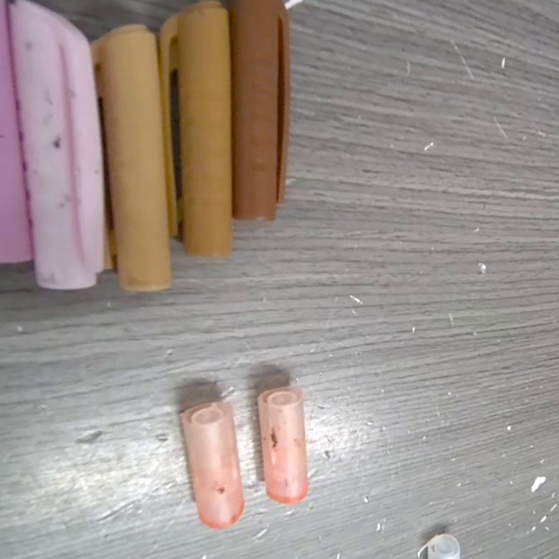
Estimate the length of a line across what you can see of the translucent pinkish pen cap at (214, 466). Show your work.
Physical span ≈ 3.8 cm
Edges: (205, 404), (223, 528)
Apparent span = sqrt((223 - 205)^2 + (528 - 404)^2) = 125 px
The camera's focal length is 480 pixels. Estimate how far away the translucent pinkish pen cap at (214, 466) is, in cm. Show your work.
Distance = focal length * physical span / apparent span = 480 * 3.8 / 125 = 14.6 cm
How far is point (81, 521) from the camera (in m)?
0.147
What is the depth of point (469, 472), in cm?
23.5
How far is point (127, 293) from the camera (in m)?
0.135
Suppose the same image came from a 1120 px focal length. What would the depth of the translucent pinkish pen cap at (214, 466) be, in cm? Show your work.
Distance = focal length * physical span / apparent span = 1120 * 3.8 / 125 = 34.0 cm
